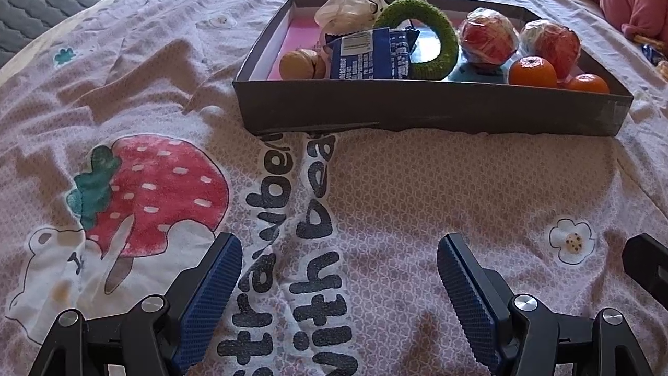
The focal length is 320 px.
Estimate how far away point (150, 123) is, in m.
0.204
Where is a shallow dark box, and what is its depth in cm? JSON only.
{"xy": [431, 113], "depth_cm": 19.2}
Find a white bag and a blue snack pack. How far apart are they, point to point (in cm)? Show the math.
White bag: pixel (344, 11), depth ≈ 25.0 cm
Blue snack pack: pixel (372, 55), depth ≈ 19.8 cm
Difference across the image ≈ 5.8 cm
Depth difference = 25.0 − 19.8 = 5.2 cm
Distance = √(difference across the image² + depth difference²) = √(5.8² + 5.2²) = 7.8 cm
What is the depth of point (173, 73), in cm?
26.5
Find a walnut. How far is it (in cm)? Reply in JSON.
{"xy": [298, 66], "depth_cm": 21.3}
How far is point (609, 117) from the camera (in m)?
0.188
